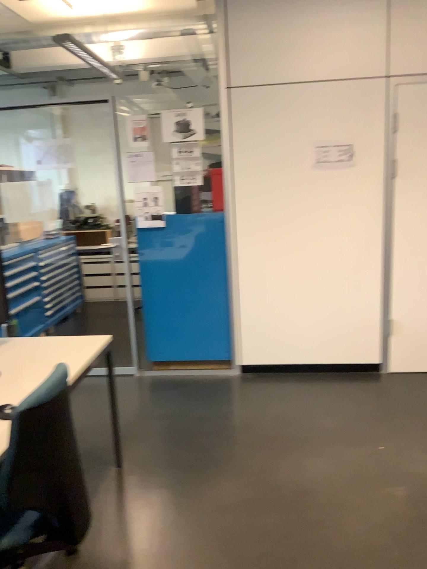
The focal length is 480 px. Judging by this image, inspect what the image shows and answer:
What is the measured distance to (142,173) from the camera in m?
3.44

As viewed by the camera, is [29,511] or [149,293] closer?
[29,511]

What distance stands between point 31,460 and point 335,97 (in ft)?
9.44

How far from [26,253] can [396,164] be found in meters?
3.35

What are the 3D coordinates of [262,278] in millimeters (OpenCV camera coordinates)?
(356, -37, 3520)

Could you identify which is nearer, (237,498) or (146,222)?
(237,498)

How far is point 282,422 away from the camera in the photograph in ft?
9.51

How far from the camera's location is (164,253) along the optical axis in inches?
141

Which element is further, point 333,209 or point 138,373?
point 138,373

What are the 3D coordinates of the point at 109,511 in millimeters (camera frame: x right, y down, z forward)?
(-484, 1050, 2184)

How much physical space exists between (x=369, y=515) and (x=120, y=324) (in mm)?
3241

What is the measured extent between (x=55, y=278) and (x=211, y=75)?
100 inches

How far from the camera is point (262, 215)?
11.2 ft

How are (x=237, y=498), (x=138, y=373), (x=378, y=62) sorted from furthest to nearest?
(x=138, y=373) > (x=378, y=62) > (x=237, y=498)

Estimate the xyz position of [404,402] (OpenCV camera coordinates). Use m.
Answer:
(1.23, 0.77, 3.08)

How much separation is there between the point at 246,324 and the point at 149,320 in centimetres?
76

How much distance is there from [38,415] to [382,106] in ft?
9.54

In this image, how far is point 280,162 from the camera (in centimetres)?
333

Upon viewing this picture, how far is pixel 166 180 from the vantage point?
135 inches

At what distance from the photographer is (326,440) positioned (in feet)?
8.78

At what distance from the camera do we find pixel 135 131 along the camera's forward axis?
3355mm

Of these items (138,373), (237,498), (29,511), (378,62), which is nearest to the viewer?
(29,511)

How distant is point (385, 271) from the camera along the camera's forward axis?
343 centimetres
